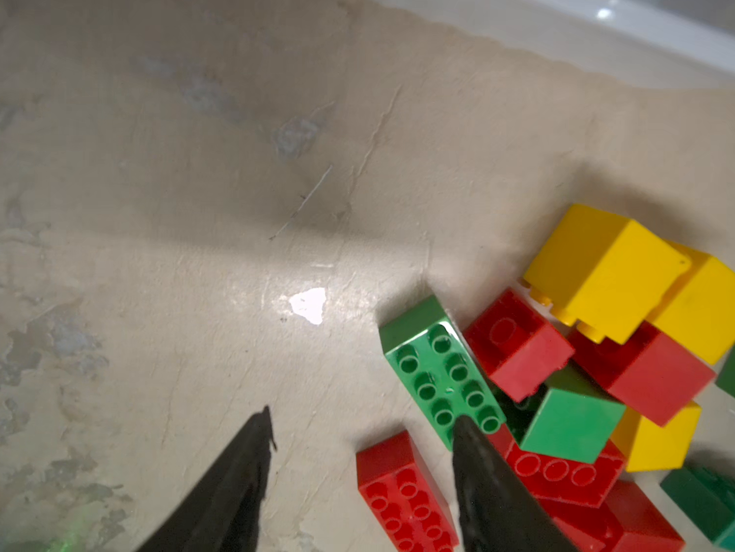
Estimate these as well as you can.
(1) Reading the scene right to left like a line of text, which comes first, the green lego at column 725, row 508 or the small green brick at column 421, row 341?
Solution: the green lego
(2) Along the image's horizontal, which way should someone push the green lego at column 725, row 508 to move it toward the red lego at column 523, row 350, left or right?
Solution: left
